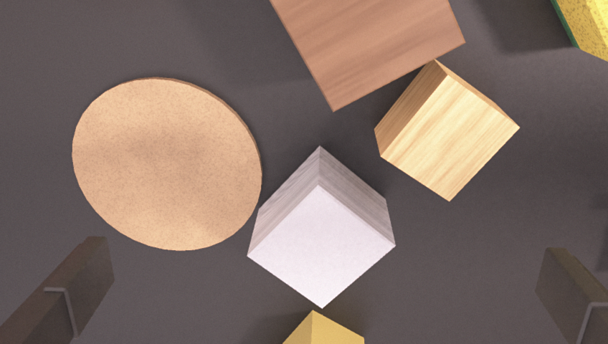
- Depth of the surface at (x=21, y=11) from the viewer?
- roughly 22.7 centimetres
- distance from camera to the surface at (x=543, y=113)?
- roughly 23.7 centimetres
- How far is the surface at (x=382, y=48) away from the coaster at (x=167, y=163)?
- roughly 13.7 centimetres
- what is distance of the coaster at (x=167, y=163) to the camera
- roughly 25.5 centimetres
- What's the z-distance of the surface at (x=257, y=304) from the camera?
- roughly 30.1 centimetres
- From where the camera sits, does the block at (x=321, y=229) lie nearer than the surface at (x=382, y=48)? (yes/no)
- no
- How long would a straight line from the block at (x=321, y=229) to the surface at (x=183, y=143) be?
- roughly 8.8 centimetres
